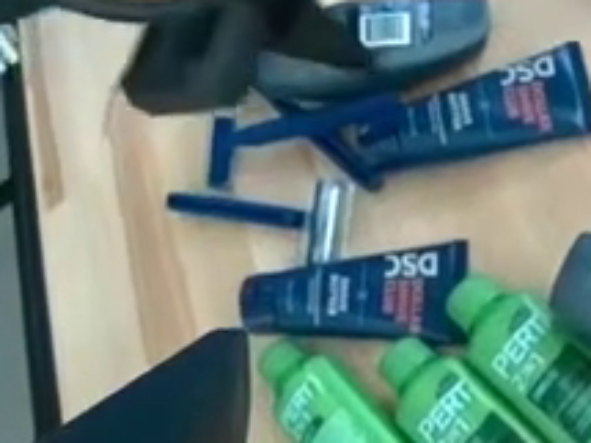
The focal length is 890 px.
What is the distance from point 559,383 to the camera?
312 millimetres

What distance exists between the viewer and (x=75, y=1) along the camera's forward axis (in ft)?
0.84

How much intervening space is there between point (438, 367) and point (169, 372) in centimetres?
26.6

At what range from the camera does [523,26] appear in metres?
0.40

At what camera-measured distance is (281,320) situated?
0.40m

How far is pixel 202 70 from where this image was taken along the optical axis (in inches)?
11.78

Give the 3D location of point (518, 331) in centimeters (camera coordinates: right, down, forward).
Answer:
(8.4, 4.1, 32.8)

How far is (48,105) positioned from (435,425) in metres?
0.35

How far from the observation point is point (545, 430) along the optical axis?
0.31 meters

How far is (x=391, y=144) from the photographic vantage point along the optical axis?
39.1 cm

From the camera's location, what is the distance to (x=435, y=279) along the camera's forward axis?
1.233 feet

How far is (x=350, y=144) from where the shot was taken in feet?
1.38

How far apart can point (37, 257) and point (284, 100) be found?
0.639ft

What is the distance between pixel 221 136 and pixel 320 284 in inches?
4.66

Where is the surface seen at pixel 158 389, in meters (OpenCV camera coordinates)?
(-0.013, 0.016, 0.088)

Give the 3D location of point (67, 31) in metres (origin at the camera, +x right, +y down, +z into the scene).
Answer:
(-0.145, -0.122, 0.596)

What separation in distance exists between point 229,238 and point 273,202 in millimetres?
30
